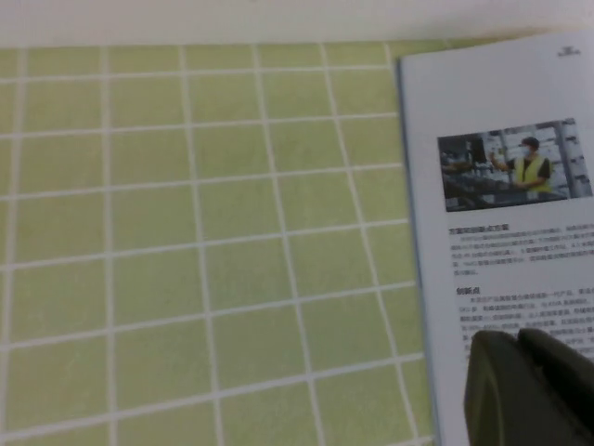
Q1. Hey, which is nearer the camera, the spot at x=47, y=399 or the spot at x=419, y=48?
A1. The spot at x=47, y=399 is closest.

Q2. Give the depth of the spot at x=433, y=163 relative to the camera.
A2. I'd say 40.1 cm.

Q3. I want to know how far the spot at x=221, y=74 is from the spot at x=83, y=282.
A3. Just about 18.1 cm.

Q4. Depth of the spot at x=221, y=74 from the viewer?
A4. That's 40.4 cm.

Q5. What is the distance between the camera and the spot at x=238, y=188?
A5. Depth: 36.0 cm.

